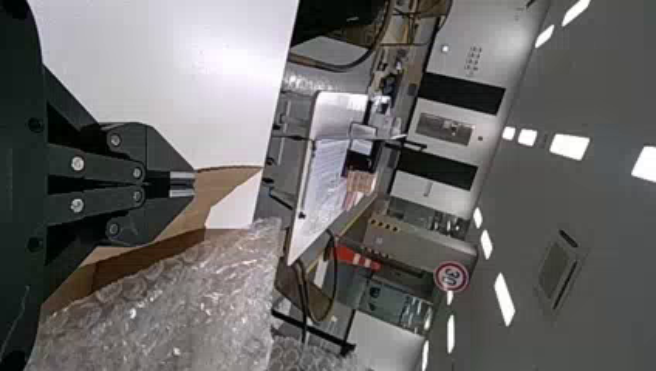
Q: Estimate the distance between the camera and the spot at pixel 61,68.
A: 0.23 m.
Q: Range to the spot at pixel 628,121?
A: 3.26 m.
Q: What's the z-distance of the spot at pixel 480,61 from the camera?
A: 8.77 m.
